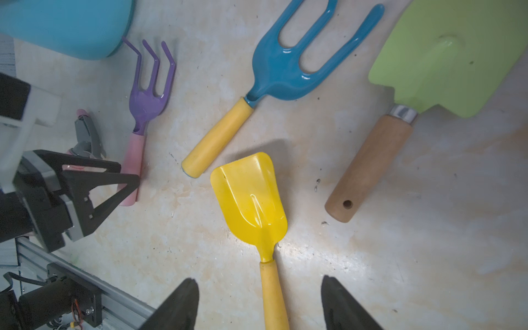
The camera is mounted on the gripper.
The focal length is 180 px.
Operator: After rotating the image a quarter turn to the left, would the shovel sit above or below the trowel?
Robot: Below
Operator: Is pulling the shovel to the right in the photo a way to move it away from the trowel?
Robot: No
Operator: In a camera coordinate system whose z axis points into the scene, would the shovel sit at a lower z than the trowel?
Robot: No
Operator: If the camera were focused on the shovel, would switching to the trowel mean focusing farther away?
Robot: No
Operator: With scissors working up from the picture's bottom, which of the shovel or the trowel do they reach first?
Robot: The shovel
